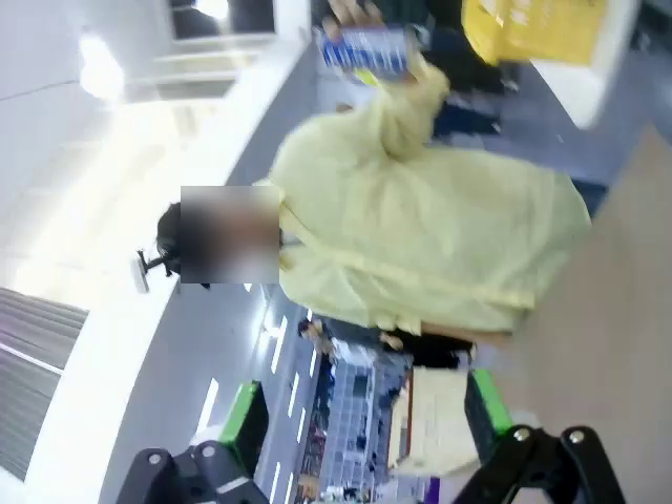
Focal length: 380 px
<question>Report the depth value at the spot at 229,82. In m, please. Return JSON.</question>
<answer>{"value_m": 4.417}</answer>
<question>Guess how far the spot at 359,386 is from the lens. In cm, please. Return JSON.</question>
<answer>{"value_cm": 757.9}</answer>
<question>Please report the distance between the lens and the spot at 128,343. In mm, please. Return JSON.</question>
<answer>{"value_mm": 2215}</answer>
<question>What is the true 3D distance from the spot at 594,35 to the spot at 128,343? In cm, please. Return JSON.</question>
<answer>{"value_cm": 270.2}</answer>
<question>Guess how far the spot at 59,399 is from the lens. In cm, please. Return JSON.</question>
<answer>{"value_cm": 192.8}</answer>
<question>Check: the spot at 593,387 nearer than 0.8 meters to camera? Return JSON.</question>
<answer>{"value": true}</answer>
